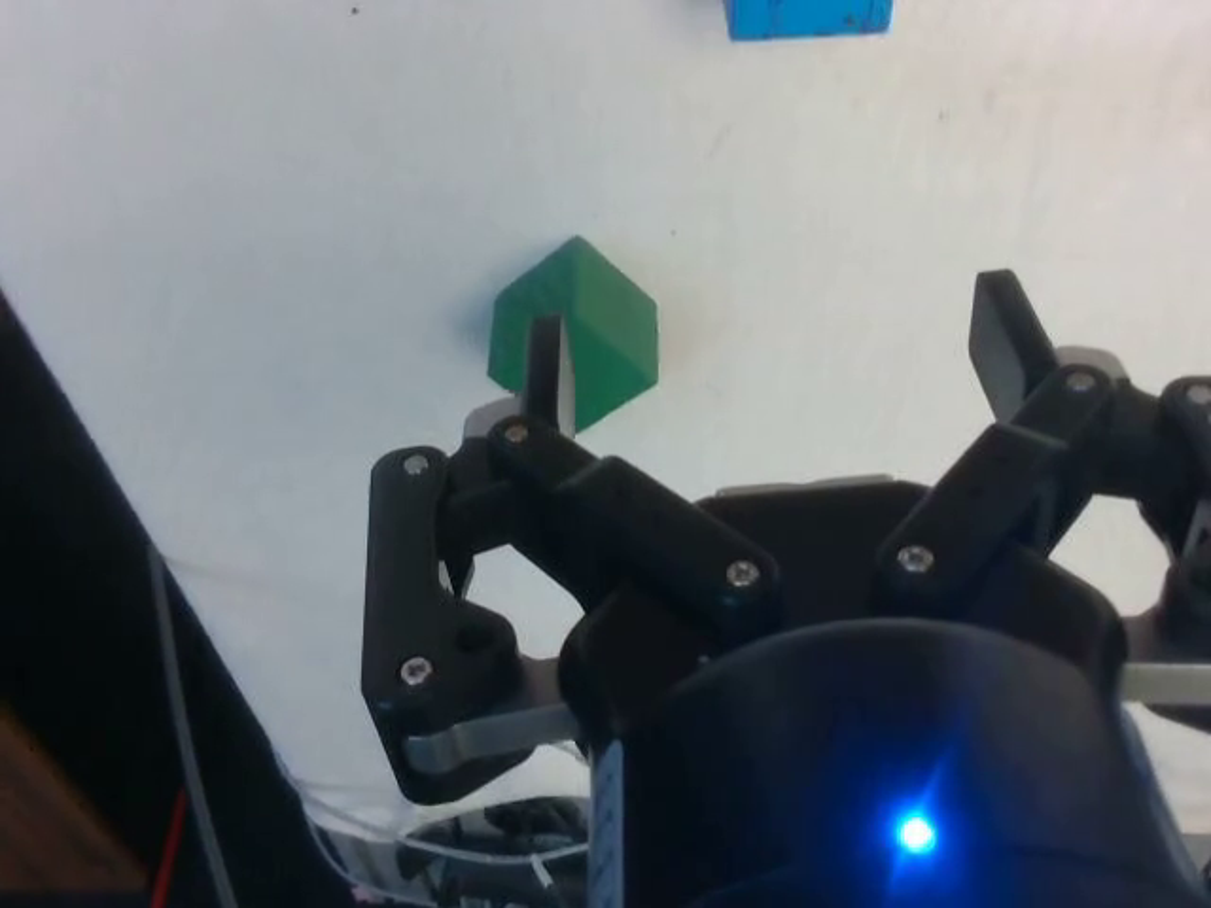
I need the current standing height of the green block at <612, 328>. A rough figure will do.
Approx. 5 cm.

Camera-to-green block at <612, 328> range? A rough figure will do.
Approx. 46 cm.

